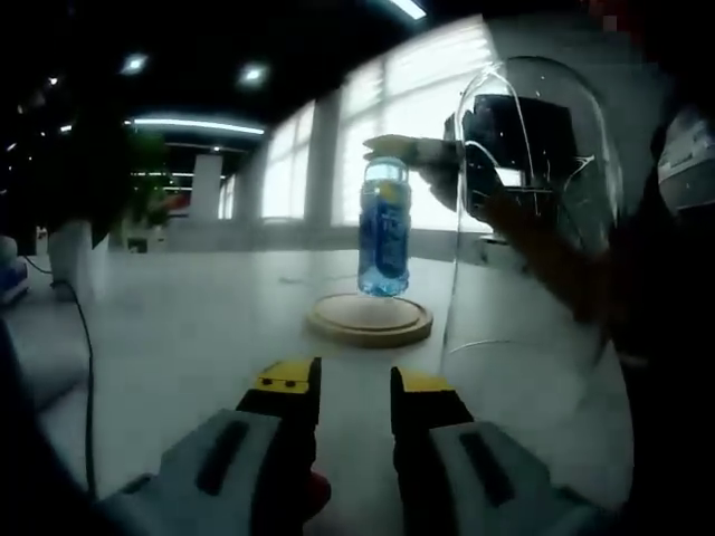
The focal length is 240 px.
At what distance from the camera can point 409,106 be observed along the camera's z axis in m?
1.639

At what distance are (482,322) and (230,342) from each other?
1.133 feet

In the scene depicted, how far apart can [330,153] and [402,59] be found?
4.260 feet

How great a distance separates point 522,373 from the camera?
0.565 feet

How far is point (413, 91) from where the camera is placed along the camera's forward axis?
157.8 centimetres

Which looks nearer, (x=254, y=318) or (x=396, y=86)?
(x=254, y=318)

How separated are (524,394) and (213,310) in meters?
0.396

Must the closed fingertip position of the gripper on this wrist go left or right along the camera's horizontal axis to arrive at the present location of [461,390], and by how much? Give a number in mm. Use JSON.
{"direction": "right", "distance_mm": 84}

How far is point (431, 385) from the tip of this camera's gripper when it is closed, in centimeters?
4.8

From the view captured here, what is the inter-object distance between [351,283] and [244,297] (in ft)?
0.898

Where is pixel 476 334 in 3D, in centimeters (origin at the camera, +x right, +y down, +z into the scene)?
(15.0, 9.7, 27.9)

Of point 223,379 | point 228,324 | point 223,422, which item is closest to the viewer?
point 223,422

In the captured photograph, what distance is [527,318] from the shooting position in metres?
0.325

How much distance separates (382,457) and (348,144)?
2461 millimetres

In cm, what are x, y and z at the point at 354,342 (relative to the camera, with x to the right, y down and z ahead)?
(-0.9, 8.7, 24.6)

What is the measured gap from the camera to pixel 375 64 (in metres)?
1.833

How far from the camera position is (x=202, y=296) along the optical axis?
0.358m

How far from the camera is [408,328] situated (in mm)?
260

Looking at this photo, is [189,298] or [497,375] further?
[189,298]

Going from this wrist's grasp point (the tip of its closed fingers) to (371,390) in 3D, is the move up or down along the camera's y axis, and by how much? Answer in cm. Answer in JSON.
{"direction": "down", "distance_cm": 5.1}

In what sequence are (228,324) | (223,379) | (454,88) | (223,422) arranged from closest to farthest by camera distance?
(223,422) < (223,379) < (228,324) < (454,88)

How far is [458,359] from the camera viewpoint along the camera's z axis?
0.217 meters

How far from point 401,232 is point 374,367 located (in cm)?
15.5

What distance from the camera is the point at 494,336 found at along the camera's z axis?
0.266m

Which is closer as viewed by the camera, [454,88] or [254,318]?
[254,318]

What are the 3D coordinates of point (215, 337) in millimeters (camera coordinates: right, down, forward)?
(-168, 87, 220)

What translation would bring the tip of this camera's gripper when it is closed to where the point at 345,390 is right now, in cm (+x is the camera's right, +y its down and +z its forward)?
(-1.1, 5.0, 4.1)
